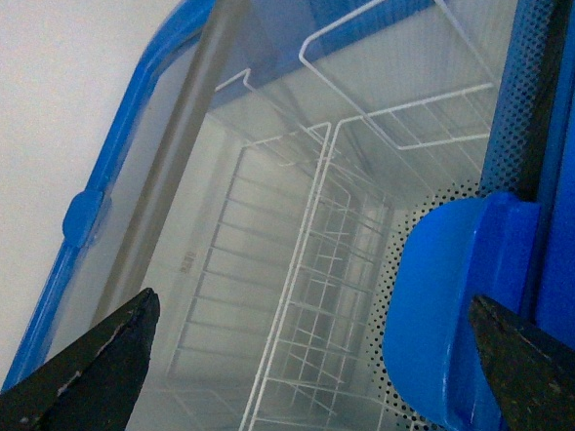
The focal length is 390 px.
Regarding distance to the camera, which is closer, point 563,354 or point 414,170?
point 563,354

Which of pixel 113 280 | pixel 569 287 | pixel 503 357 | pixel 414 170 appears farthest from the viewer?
pixel 414 170

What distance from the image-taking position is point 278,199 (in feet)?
2.201

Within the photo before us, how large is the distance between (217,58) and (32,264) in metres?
0.399

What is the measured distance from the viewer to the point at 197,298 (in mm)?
587

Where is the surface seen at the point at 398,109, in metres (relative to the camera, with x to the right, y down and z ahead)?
(0.111, -0.106, 0.394)

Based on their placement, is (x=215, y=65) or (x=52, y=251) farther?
(x=52, y=251)

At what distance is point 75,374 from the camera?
66 mm

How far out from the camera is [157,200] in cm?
30.3

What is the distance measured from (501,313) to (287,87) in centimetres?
38.6

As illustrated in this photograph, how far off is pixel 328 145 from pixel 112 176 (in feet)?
0.967

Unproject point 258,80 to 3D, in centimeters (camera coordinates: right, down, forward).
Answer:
(-3.4, -15.4, 44.6)

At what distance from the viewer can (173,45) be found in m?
0.479

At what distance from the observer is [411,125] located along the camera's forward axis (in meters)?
0.406

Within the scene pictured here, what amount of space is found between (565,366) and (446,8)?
253 mm

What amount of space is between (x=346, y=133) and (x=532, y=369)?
415 mm

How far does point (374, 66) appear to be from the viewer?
35.4 centimetres

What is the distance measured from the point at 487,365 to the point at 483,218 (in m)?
0.046

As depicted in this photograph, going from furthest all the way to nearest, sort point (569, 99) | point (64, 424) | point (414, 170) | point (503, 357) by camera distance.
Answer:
point (414, 170), point (569, 99), point (503, 357), point (64, 424)

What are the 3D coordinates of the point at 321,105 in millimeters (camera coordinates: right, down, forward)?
(38, -124, 444)

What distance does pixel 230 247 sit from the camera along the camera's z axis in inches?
24.54

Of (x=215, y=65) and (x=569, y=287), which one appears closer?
(x=569, y=287)

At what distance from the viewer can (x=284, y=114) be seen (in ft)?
1.620
